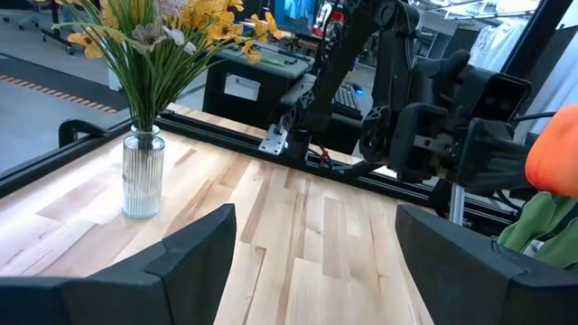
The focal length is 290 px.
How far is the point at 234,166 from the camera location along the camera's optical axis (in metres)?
0.62

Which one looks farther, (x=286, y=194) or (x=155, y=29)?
(x=286, y=194)

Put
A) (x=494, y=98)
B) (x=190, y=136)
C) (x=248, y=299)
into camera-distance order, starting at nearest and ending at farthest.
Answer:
(x=494, y=98), (x=248, y=299), (x=190, y=136)

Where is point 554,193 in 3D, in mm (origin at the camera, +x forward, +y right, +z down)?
(146, 133, 14)

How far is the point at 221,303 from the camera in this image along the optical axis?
34.2 cm

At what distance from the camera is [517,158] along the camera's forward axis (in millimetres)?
214

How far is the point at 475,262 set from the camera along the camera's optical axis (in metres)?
0.07

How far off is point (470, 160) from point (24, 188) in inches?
21.92

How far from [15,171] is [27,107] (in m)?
2.48

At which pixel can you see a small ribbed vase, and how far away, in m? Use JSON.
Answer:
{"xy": [143, 171], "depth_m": 0.394}

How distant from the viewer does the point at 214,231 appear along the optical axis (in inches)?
3.22

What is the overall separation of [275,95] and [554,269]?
962mm

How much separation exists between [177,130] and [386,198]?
0.52 m

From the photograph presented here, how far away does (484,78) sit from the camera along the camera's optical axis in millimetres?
274

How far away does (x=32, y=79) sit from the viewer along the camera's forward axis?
8.724ft

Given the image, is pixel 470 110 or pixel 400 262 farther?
pixel 400 262

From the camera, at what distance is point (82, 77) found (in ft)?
9.85

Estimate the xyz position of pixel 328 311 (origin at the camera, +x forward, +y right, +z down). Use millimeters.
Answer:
(372, 47, 187)
